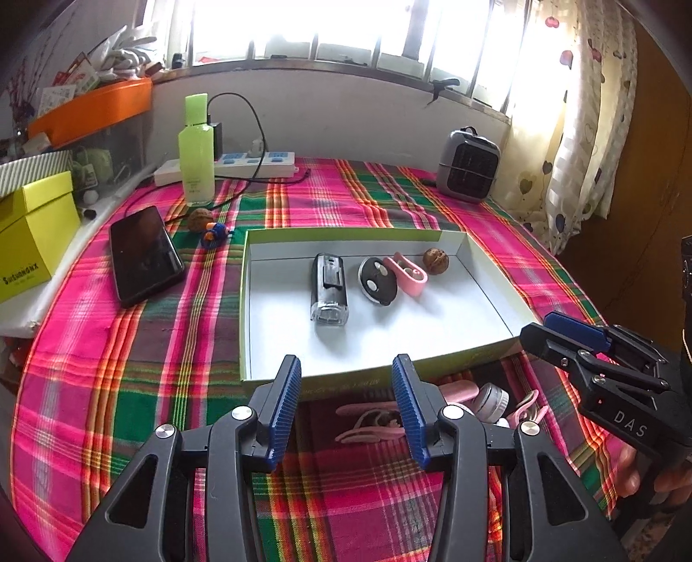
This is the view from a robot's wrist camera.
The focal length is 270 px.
Please verify whether the lens is less than 8 centimeters from point x=142, y=303.
1: Yes
2: No
2
Say how far point x=121, y=255 is from point x=183, y=108.
1: 4.1 centimeters
2: 43.1 centimeters
3: 19.7 centimeters
4: 9.0 centimeters
2
Say the depth of point x=183, y=108.
1: 39.8 centimeters
2: 58.5 centimeters
3: 86.1 centimeters
1
For point x=328, y=200 and point x=121, y=255, whose distance to the camera is larger?
1: point x=328, y=200
2: point x=121, y=255
1
distance from camera to point x=145, y=167?
1: 42.7 centimeters
2: 20.7 centimeters
1
How much distance separates the camera from point x=191, y=216?
1: 6.0 centimeters
2: 25.0 centimeters
3: 51.0 centimeters
4: 12.3 centimeters
2
